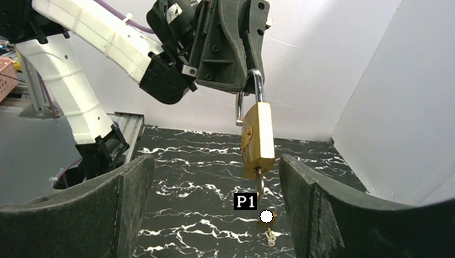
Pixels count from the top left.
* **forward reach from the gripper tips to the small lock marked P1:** 107 mm.
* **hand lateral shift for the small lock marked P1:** Right 98 mm.
